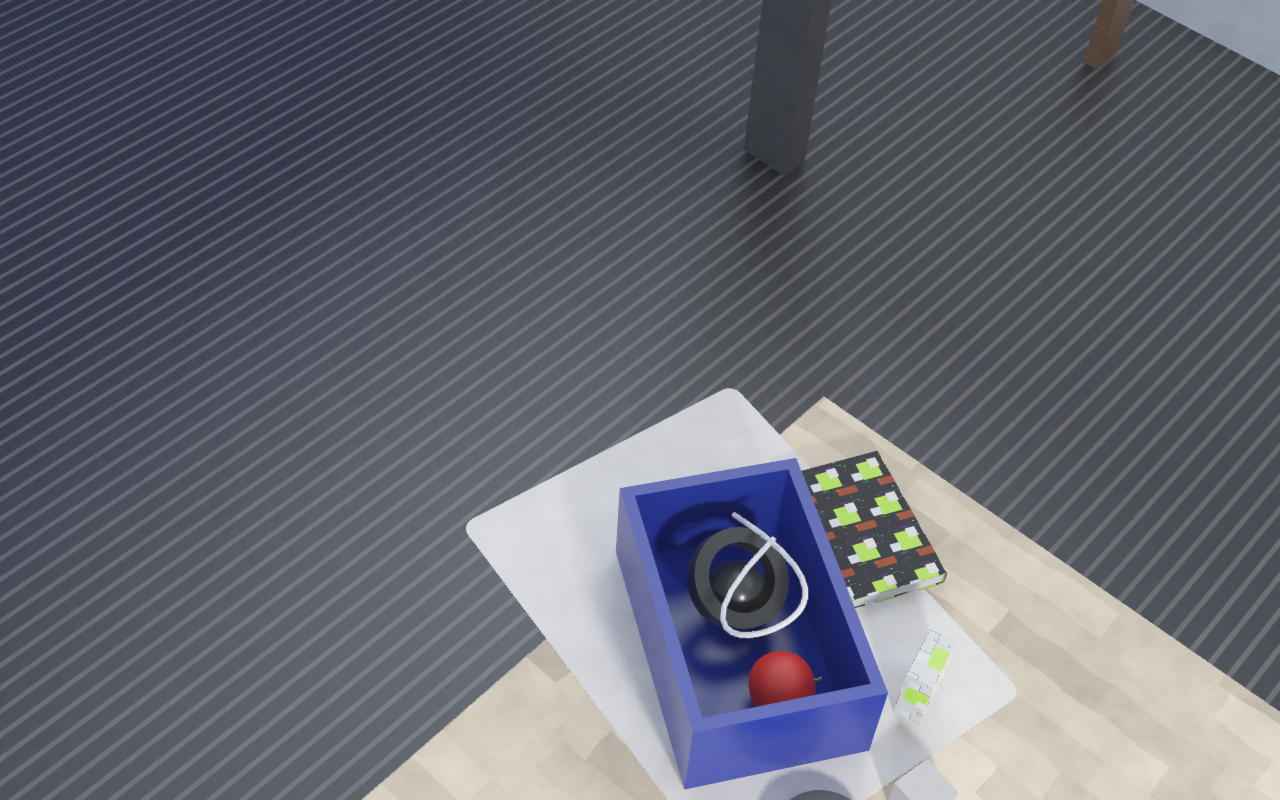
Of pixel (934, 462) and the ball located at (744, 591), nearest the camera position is the ball located at (744, 591).
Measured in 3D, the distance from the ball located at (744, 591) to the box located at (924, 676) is 21 cm.
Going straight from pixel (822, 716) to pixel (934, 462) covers 140 cm.
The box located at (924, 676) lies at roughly 164 cm from the camera.
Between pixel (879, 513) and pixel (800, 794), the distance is 37 cm.
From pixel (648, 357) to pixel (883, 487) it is 122 cm.
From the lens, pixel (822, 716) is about 158 cm away.
